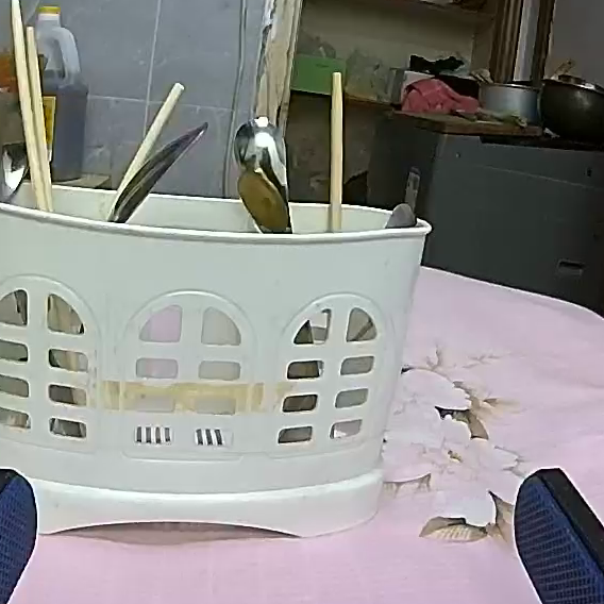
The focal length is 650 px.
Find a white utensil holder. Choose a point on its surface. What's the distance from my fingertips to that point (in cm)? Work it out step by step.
Where the fingertips would meet: at (267, 470), depth ≈ 13.1 cm
White utensil holder: at (167, 367), depth ≈ 22.3 cm
Forward = object depth - fingertip depth = 22.3 - 13.1 = 9.2 cm
Right of the fingertips ≈ -3.5 cm
Down from the fingertips ≈ -1.1 cm
Total distance = √(forward² + right² + down²) = √(9.2² + (-3.5)² + (-1.1)²) = 9.9 cm
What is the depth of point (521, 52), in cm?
199.5
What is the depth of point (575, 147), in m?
1.340
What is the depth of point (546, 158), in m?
1.332
